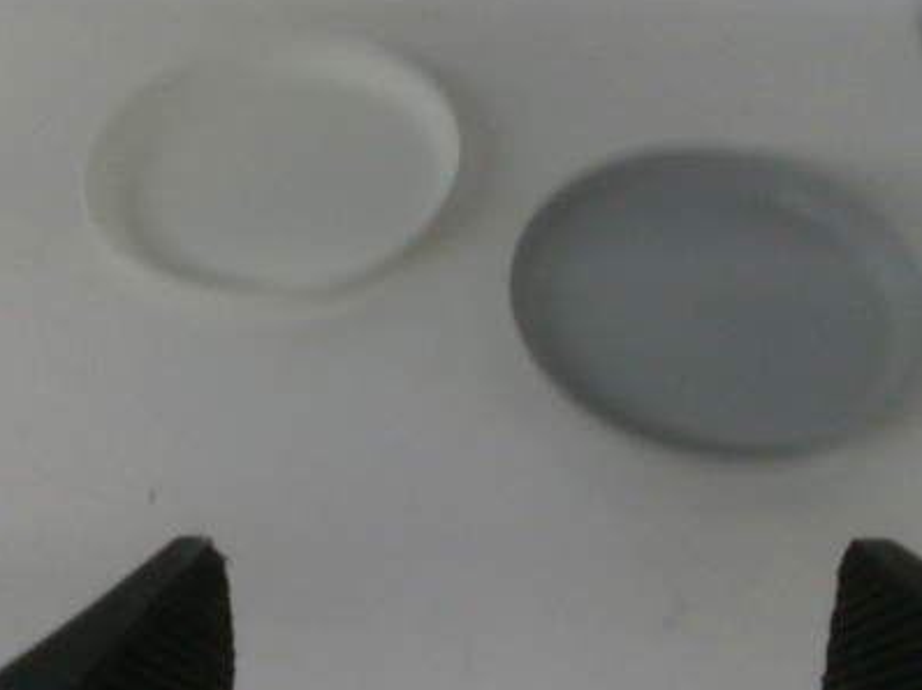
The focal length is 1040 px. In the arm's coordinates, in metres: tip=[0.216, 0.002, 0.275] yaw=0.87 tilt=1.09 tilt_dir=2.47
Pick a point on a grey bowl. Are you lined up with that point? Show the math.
Grey bowl: at (721, 292)
Going straight down, the gripper lands: below the image
Offset right in the image: about 0.096 m
Offset up in the image: about 0.290 m
Image right, in the arm's axes = (cos(yaw), sin(yaw)) = (cos(0.87), sin(0.87)) = (0.645, 0.764)
Image up, in the arm's axes = (-sin(yaw), cos(yaw)) = (-0.764, 0.645)
Move = offset right * image right + offset up * image up = 0.096 * (0.645, 0.764) + 0.290 * (-0.764, 0.645) = (-0.160, 0.260) m
New position = tip + move = (0.216, 0.002) + (-0.160, 0.260) = (0.056, 0.262) m
Distance to move = sqrt((-0.160)^2 + 0.260^2) = 0.305 m
Lined up (within 0.02 m)? 0.305 >= 0.02, so no
